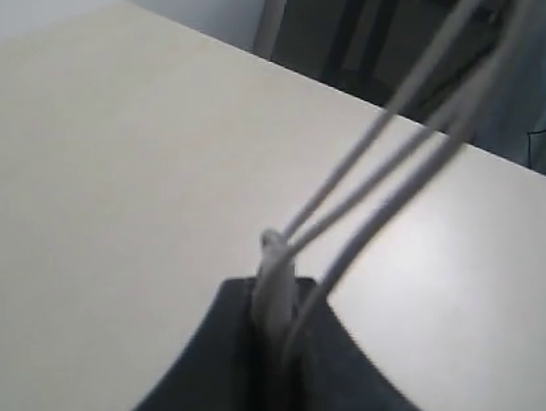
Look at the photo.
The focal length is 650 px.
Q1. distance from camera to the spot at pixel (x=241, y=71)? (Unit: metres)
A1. around 0.737 m

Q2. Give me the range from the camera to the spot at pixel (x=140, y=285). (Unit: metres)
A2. around 0.428 m

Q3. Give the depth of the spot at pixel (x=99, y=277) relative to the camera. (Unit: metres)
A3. around 0.424 m

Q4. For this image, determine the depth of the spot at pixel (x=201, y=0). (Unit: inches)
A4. around 40.7 in

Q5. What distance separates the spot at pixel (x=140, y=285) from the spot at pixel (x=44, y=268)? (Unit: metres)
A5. around 0.062 m

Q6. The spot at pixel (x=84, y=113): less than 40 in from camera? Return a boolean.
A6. true

